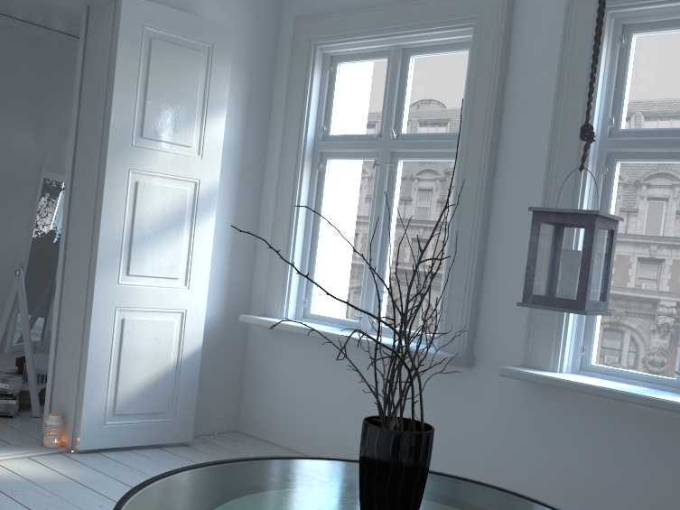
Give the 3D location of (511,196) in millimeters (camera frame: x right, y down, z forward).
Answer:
(814, -277, 3831)

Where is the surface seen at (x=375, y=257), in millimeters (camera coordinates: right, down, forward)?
(192, 16, 4375)

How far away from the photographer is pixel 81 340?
4.10m

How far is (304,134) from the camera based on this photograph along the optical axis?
468 cm

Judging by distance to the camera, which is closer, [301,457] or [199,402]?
[301,457]

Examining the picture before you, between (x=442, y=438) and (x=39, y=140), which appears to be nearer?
(x=442, y=438)

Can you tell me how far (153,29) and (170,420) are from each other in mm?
2086

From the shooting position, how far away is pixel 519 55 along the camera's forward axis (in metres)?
3.86

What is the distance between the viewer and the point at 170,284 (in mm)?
4326

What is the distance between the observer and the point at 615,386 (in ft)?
10.8

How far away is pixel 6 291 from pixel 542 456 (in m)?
5.05

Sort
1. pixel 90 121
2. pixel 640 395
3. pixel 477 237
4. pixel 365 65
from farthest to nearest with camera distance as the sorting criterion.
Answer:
pixel 365 65, pixel 90 121, pixel 477 237, pixel 640 395

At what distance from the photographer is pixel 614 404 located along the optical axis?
3.44 metres

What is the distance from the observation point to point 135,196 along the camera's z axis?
4.16m

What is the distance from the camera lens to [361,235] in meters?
4.51

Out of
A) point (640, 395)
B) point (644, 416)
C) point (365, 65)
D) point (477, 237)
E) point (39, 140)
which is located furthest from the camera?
point (39, 140)

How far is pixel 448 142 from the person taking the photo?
4119 millimetres

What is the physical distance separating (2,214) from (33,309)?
2.15 m

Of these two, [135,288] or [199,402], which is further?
[199,402]

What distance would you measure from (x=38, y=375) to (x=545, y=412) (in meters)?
3.05

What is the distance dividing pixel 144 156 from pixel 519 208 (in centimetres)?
192

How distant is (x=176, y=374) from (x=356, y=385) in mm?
994

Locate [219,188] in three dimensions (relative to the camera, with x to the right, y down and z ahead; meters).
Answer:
(-0.70, -0.39, 4.69)
